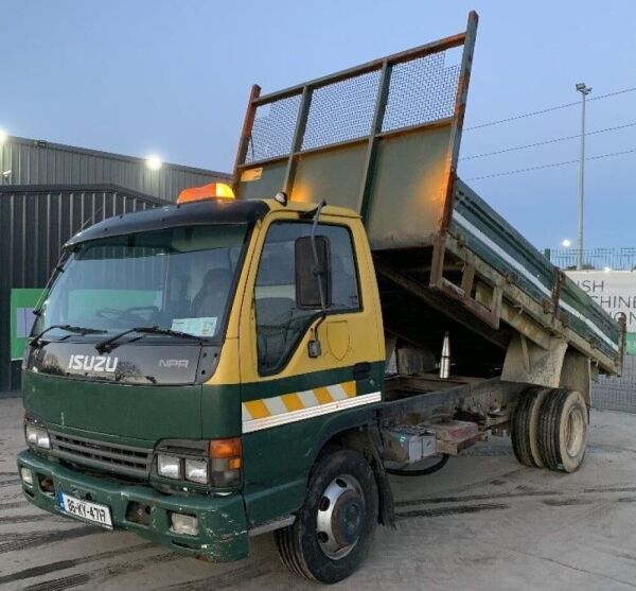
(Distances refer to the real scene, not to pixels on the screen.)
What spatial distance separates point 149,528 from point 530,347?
4.29 m

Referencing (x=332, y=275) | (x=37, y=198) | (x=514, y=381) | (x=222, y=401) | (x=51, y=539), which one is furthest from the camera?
(x=37, y=198)

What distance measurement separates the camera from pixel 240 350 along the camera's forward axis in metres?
3.21

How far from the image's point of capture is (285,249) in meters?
3.59

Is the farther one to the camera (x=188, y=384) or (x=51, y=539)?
(x=51, y=539)

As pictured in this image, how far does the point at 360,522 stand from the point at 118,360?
1.83 metres

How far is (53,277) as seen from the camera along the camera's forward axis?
4.20 meters

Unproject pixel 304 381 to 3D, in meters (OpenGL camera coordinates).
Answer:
(-0.08, -0.50, -3.63)

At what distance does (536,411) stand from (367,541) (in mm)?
3107

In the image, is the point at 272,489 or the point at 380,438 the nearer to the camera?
the point at 272,489

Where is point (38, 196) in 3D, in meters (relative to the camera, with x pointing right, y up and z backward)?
(-5.17, 1.83, -11.52)

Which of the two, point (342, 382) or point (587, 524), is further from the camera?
point (587, 524)

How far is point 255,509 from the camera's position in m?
3.26

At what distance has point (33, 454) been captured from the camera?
3.97 metres

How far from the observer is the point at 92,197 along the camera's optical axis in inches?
489

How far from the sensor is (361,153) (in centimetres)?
505

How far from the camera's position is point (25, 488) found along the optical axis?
12.9 feet

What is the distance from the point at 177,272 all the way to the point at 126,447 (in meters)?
1.01

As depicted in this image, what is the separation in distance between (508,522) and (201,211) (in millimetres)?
3537

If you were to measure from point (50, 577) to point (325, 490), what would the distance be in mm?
1870

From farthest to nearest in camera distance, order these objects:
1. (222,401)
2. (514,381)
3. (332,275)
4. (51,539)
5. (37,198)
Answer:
(37,198), (514,381), (51,539), (332,275), (222,401)

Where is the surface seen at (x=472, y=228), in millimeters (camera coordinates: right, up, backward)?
(1204, 521, -4855)

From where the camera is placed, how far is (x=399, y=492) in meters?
5.78
